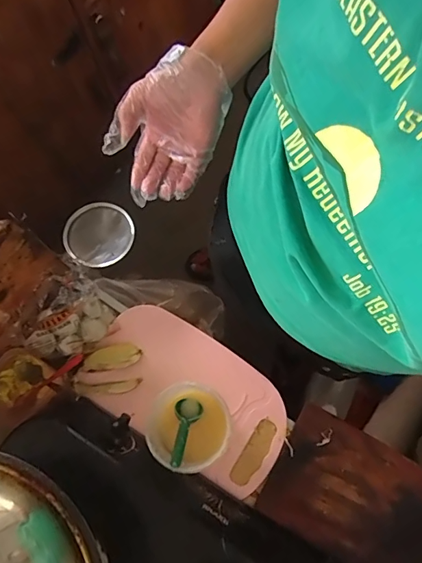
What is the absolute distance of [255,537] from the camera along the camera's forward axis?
0.595m

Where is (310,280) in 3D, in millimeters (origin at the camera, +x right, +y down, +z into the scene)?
(83, -1, 355)

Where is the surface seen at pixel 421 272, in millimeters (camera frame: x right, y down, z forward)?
(128, -5, 258)

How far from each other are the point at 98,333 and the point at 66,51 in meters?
0.829

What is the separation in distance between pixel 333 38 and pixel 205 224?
1251mm

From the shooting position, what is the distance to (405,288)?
0.271 meters

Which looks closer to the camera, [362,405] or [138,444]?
[138,444]

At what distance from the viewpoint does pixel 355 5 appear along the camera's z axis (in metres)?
0.230

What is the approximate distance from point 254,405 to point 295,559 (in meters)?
0.212

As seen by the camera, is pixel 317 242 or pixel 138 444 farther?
pixel 138 444

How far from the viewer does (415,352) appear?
0.297m

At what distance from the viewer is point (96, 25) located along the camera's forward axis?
116.4 cm

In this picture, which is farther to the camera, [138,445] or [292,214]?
[138,445]

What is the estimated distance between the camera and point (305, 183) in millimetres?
344

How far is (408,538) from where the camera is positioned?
0.603m

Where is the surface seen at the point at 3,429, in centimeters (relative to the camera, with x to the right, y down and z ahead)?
(-32.3, 23.2, 68.3)

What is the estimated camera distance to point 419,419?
110.7cm

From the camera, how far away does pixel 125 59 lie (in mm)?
1345

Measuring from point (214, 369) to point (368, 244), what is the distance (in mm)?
453

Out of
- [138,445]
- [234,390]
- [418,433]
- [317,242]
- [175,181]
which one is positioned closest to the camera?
[317,242]

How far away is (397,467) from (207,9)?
147.5 centimetres

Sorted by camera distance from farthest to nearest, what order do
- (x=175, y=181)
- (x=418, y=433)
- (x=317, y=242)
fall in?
(x=418, y=433) → (x=175, y=181) → (x=317, y=242)

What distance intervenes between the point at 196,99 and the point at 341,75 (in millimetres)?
254
